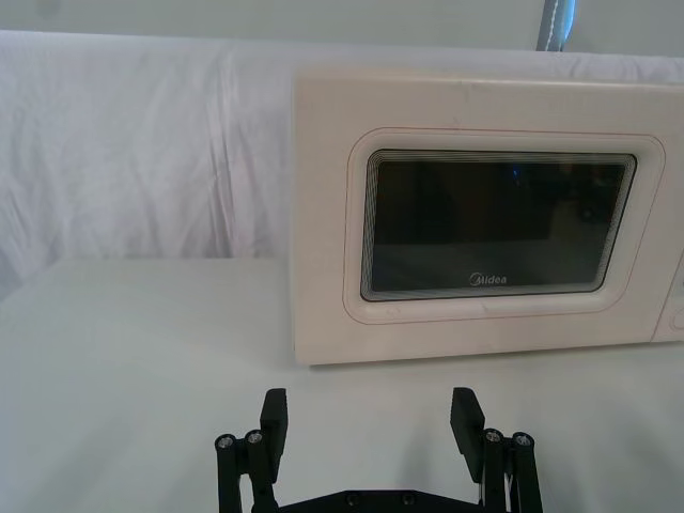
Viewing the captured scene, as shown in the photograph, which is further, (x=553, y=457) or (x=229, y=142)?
(x=229, y=142)

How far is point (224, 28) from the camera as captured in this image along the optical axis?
796 millimetres

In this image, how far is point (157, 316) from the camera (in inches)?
18.84

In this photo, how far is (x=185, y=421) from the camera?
335 millimetres

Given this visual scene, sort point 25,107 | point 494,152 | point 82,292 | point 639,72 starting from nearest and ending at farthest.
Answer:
point 494,152
point 82,292
point 25,107
point 639,72

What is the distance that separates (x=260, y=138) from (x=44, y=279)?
0.353m

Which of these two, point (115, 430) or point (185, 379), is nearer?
point (115, 430)

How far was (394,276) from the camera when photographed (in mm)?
353

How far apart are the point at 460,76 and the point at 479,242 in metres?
0.133

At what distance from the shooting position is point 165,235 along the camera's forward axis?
2.227ft

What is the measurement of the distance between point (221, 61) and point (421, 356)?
494 millimetres

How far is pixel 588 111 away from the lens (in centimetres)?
31.7

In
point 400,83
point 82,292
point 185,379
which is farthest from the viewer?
point 82,292

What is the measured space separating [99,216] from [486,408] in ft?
2.029

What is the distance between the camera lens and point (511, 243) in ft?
1.182

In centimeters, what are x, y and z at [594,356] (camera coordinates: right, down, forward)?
(24.4, 9.7, 41.0)

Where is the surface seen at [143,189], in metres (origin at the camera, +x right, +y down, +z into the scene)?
(-0.311, -0.105, 0.651)

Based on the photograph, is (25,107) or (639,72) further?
(639,72)

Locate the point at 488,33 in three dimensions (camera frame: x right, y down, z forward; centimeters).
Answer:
(28.9, -45.0, 84.3)

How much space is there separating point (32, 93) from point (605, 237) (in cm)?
73.9

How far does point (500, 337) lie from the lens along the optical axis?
38.7 centimetres

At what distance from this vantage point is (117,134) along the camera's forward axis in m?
0.620

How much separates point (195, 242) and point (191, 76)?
0.251 metres
